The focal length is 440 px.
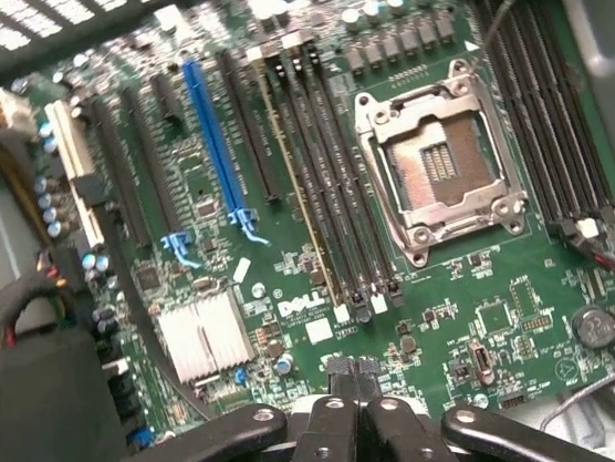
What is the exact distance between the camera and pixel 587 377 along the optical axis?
23.4cm

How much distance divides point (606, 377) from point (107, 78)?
0.34 m

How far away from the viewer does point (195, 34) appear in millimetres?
259

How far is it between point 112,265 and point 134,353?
0.06 m

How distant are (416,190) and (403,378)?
10.7 cm

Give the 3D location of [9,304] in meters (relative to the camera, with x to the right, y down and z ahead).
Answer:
(-0.136, 0.033, 0.201)

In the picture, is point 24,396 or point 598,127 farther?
point 598,127

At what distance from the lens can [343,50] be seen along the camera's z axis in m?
0.25

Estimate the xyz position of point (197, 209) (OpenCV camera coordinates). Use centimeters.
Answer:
(-6.5, -1.2, 25.9)

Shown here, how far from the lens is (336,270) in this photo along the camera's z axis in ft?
0.80

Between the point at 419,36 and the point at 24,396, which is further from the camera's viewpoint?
the point at 419,36

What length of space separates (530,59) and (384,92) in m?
0.08

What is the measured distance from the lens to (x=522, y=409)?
0.24 meters

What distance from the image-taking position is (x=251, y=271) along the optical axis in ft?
0.84

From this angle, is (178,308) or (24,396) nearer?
(24,396)

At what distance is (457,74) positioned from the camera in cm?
24.0

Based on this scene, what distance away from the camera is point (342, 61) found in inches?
9.80
